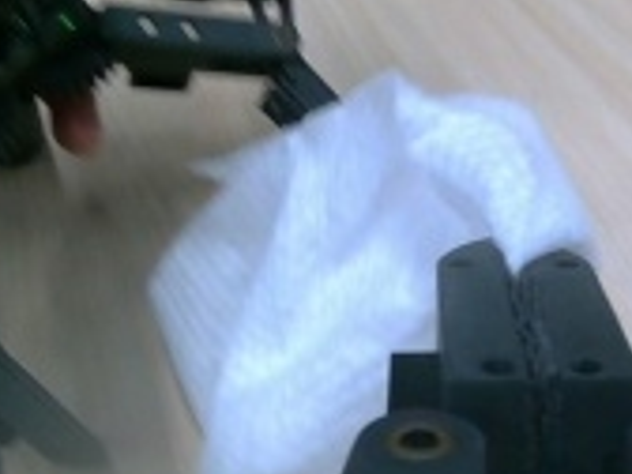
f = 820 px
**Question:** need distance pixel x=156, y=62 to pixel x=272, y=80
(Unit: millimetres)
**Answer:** 32 millimeters

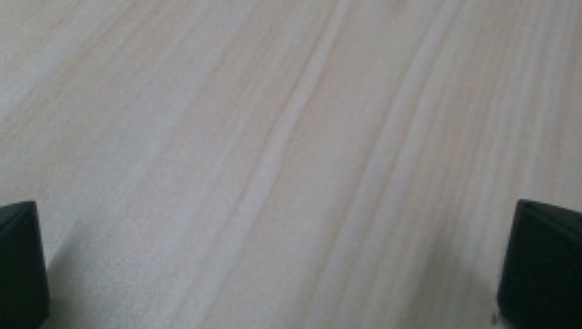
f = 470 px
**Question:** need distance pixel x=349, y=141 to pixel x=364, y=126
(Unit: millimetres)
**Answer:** 6 millimeters

